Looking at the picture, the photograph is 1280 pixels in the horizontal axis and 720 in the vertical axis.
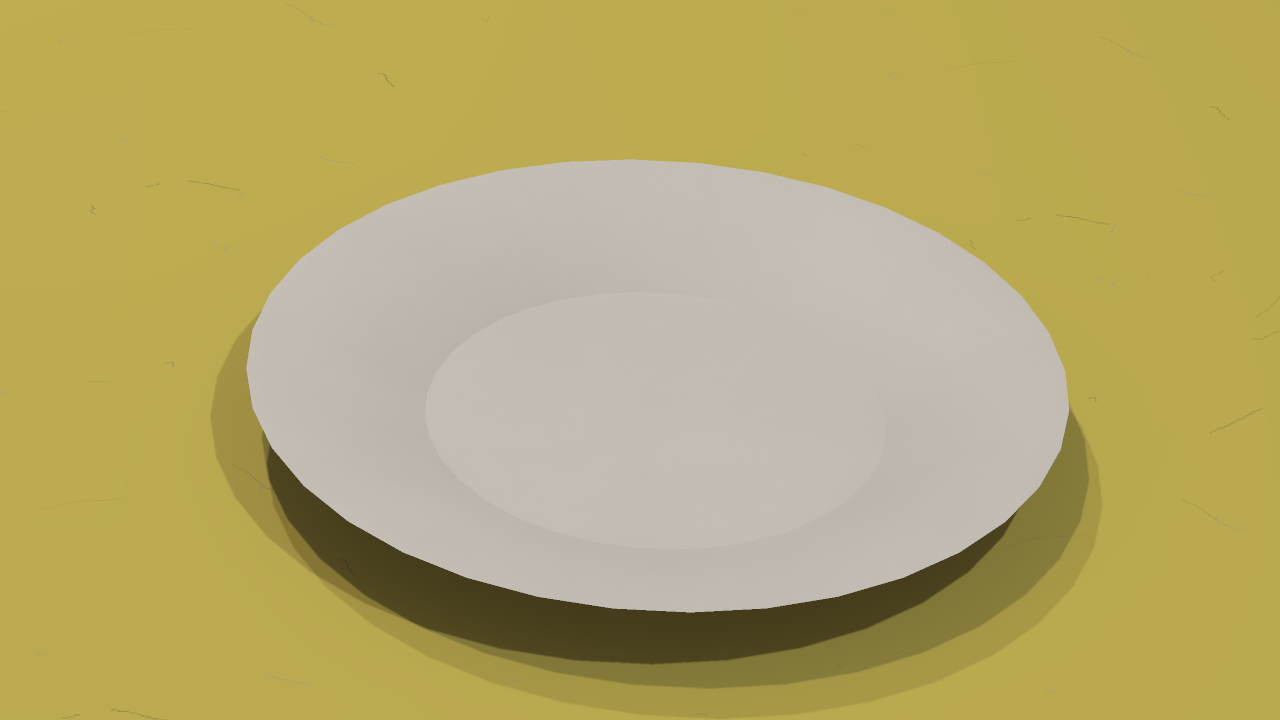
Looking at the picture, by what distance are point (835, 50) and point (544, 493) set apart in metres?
0.210

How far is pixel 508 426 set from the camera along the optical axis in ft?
3.283

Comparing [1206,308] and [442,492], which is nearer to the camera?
[442,492]

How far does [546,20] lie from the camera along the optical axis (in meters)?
1.157

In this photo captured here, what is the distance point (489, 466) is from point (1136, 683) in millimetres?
144

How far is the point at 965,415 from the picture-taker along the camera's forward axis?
3.281 feet

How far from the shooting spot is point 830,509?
98.1 centimetres

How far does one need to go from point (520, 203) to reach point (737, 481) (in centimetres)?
10.4

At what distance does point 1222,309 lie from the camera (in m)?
1.061

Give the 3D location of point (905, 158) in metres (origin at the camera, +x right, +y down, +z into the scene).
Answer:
(0.062, -0.047, 1.110)

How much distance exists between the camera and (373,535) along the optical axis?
945 millimetres

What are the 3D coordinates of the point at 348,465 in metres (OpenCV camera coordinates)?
(-0.059, 0.021, 0.970)

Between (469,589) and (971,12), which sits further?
(971,12)

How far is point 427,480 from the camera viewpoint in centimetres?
97.5

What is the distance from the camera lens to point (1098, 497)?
99.6 centimetres

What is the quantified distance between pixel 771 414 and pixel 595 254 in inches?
2.62

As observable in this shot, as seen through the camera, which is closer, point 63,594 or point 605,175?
point 63,594
